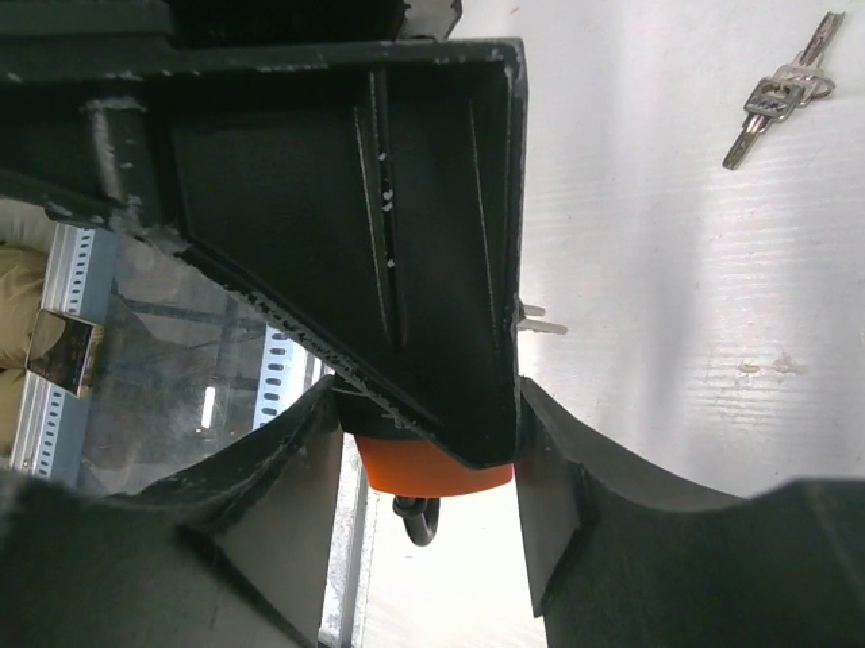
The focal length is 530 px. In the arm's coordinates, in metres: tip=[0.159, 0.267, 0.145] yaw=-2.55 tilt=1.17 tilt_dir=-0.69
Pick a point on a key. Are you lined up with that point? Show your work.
Key: at (800, 81)
Spot straight below the gripper: (580, 408)
Gap right in the image ≈ 0.105 m
Gap up in the image ≈ 0.134 m
Image right, in the arm's axes = (cos(yaw), sin(yaw)) = (cos(-2.55), sin(-2.55)) = (-0.830, -0.558)
Image up, in the arm's axes = (-sin(yaw), cos(yaw)) = (0.558, -0.830)
Move = gap right × image right + gap up × image up = 0.105 × (-0.830, -0.558) + 0.134 × (0.558, -0.830) = (-0.012, -0.170) m
New position = tip + move = (0.159, 0.267) + (-0.012, -0.170) = (0.147, 0.097) m
Length of the move = √((-0.012)² + (-0.170)²) = 0.170 m
Lined up (within 0.02 m)? 0.170 ≥ 0.02, so no
